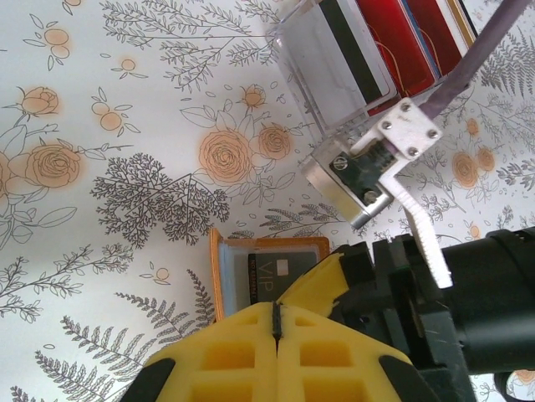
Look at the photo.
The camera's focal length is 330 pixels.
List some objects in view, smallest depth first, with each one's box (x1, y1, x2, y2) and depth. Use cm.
- red wallet: [405, 0, 461, 75], 23.8 cm
- red wallet: [356, 0, 439, 96], 24.3 cm
- clear plastic box: [268, 0, 475, 142], 24.8 cm

